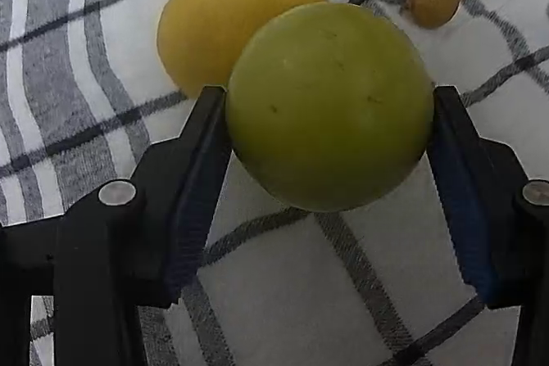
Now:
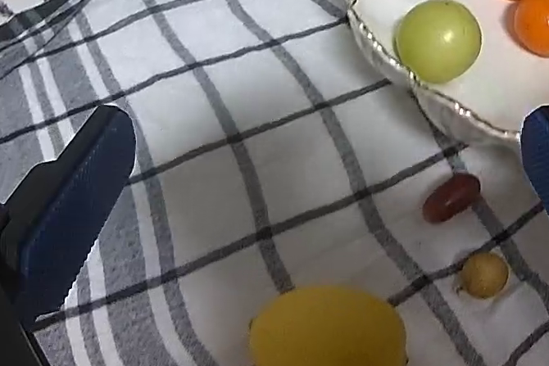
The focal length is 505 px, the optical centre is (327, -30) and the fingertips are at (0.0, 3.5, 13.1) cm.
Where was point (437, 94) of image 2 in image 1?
out of view
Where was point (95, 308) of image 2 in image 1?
[11, 47]
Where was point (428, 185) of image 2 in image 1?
out of view
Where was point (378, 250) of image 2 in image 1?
out of view
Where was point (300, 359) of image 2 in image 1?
[206, 19]
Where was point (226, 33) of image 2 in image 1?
out of view
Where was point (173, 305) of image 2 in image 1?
[90, 35]
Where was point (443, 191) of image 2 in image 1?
out of view
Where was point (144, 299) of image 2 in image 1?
[62, 32]
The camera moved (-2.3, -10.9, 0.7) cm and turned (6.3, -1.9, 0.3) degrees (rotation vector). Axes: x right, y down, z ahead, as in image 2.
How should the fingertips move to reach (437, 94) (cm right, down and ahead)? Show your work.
In image 1: out of view, so can't triangulate
Depth ≈ 21.1 cm
Right of the camera ≈ 4.8 cm
Down from the camera ≈ 5.4 cm
From the fingertips = (right, down, depth) - fingertips = (4.8, 5.4, 21.1) - (0.0, 3.5, 13.1) = (4.8, 1.9, 8.0) cm
Between the fingers? no
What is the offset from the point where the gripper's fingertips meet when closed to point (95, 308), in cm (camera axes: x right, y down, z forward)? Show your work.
In image 1: (11, 47)
Lens distortion: too large to triangulate
Depth ≈ 18.7 cm
Right of the camera ≈ -11.4 cm
Down from the camera ≈ 16.6 cm
From the fingertips = (right, down, depth) - fingertips = (-11.4, 16.6, 18.7) - (0.0, 3.5, 13.1) = (-11.4, 13.1, 5.6) cm
Between the fingers? no
